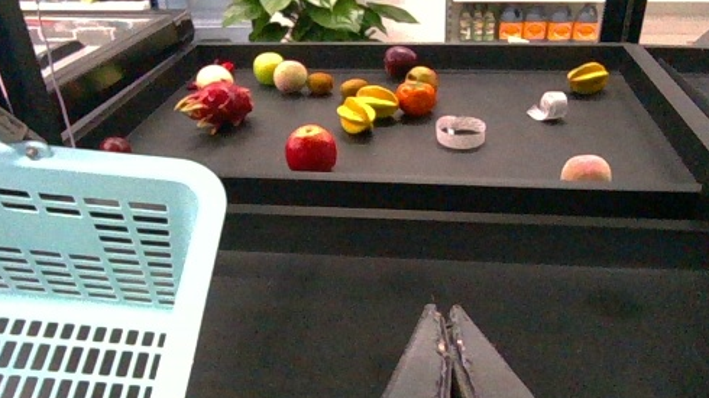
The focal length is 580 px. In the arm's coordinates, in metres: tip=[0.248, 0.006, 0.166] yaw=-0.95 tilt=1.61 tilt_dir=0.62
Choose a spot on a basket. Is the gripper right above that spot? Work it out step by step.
Basket: at (64, 199)
Where the gripper would land: below the picture
Gap right in the picture ≈ -0.248 m
Gap up in the picture ≈ 0.294 m
Picture right, in the arm's axes = (cos(yaw), sin(yaw)) = (cos(-0.95), sin(-0.95)) = (0.582, -0.813)
Picture up, in the arm's axes = (-sin(yaw), cos(yaw)) = (0.813, 0.582)
Move = gap right × picture right + gap up × picture up = -0.248 × (0.582, -0.813) + 0.294 × (0.813, 0.582) = (0.095, 0.373) m
Target = tip + move = (0.248, 0.006) + (0.095, 0.373) = (0.343, 0.379) m
Distance to move = √(0.095² + 0.373²) = 0.385 m
Lined up (within 0.02 m)? 0.385 ≥ 0.02, so no
